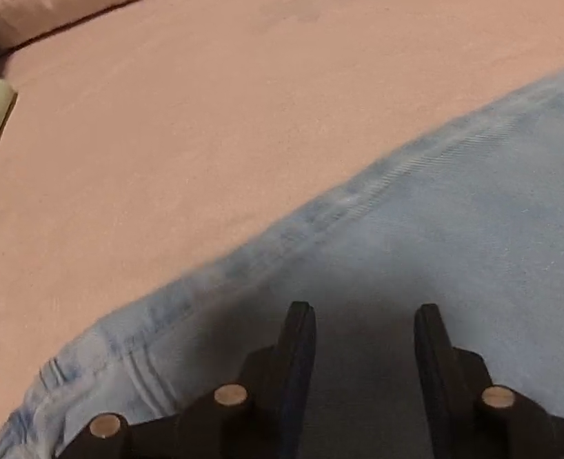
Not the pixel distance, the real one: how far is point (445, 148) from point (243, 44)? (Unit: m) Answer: around 0.105 metres
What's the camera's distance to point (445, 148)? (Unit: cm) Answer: around 13.7 centimetres
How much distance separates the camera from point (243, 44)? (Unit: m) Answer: around 0.183 metres
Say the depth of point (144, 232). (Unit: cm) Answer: around 14.3 centimetres
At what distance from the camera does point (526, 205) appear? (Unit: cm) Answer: around 12.1 centimetres
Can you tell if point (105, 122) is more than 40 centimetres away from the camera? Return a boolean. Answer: false
